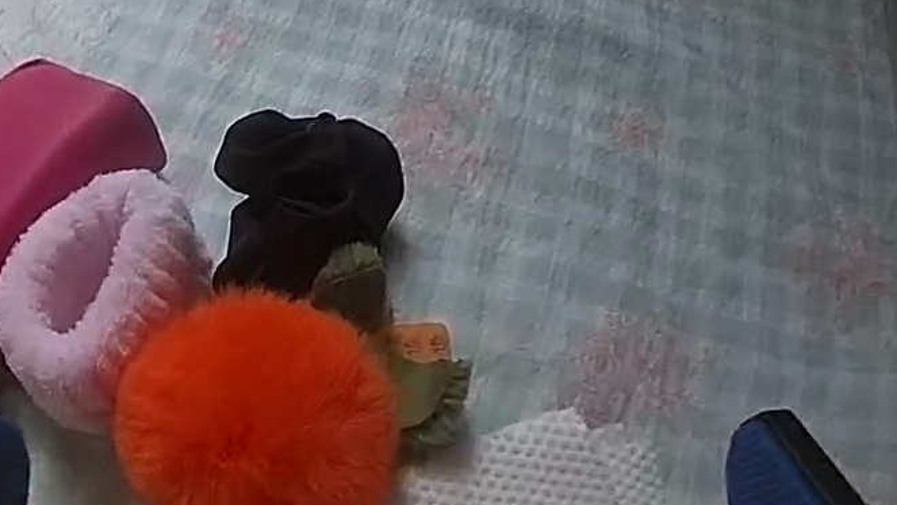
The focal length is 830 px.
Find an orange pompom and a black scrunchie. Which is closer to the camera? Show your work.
Orange pompom: at (252, 416), depth ~ 18.9 cm
Black scrunchie: at (319, 183), depth ~ 24.7 cm
Depths: 18.9 < 24.7
Answer: orange pompom
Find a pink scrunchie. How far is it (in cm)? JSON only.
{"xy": [110, 263], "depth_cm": 23.4}
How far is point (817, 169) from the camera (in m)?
0.30
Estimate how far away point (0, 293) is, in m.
0.22
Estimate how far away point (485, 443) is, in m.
0.24
